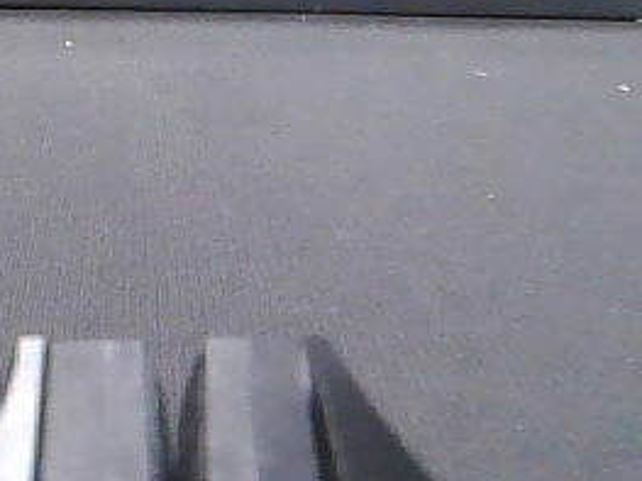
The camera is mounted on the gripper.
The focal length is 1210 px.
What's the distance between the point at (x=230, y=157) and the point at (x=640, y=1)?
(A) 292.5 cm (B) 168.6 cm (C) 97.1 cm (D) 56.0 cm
(D) 56.0 cm
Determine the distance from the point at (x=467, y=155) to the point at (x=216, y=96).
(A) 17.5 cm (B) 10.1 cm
(A) 17.5 cm
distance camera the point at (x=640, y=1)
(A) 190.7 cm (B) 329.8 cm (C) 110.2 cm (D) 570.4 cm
(C) 110.2 cm
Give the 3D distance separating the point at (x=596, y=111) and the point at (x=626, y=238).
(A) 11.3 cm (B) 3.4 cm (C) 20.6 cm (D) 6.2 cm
(C) 20.6 cm
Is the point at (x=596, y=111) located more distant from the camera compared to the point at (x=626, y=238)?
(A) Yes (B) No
(A) Yes
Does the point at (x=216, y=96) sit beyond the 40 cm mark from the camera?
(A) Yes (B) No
(A) Yes
